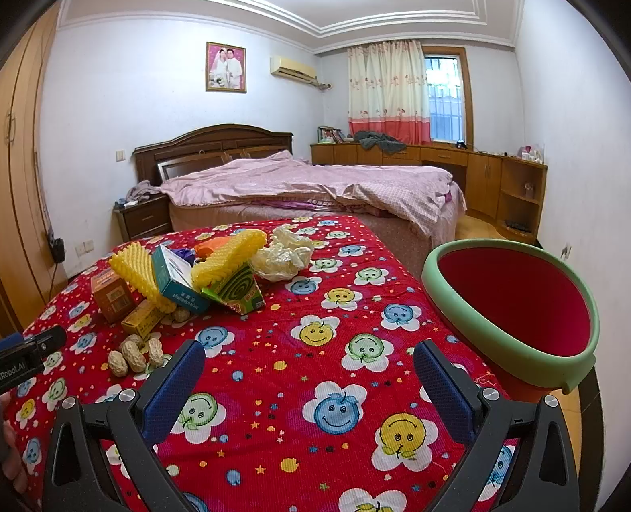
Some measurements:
I'd like the distance from the camera to the red smiley-flower cloth at (316, 356). I need it in feet.
=> roughly 0.5 feet
Camera-wise, the spot at (252, 211) or the spot at (482, 205), which is closer?
=> the spot at (252, 211)
distance from camera to the spot at (388, 425) (feet)?
=> roughly 0.4 feet
From this vantage point, how far off is the spot at (390, 103) (feet)?
=> roughly 9.5 feet
I want to know how far the spot at (521, 276) is from the camera. I need it in feet.
=> roughly 0.9 feet
